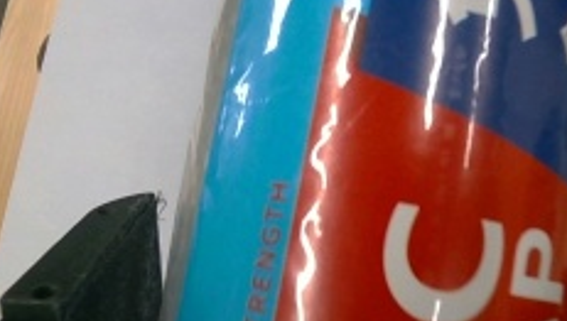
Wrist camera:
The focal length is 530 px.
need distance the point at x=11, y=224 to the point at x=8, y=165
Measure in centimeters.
Just about 6.6 cm.
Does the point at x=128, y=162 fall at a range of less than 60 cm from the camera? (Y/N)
Y.
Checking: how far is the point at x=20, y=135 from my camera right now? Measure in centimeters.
Close to 41.7 cm.
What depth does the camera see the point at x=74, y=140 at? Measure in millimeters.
Somewhere near 360 mm.
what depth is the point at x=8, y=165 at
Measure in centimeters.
It's roughly 41.3 cm from the lens.
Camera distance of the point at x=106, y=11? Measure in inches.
Approximately 15.1 in.
